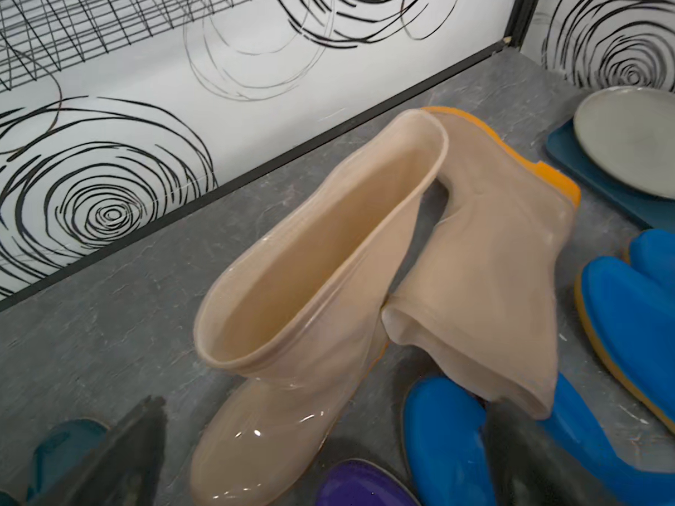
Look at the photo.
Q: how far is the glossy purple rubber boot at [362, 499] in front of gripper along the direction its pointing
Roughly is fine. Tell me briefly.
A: About 4 in, forward only.
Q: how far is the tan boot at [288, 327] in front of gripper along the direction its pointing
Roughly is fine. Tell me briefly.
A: About 2 in, forward only.
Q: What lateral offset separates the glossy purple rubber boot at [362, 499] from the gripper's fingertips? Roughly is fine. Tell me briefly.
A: Probably 1 in to the right.
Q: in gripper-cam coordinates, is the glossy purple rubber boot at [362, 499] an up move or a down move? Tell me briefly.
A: Down, toward the glossy purple rubber boot at [362, 499].
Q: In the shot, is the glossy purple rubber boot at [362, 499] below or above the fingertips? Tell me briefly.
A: In the shot, the glossy purple rubber boot at [362, 499] is below the fingertips.
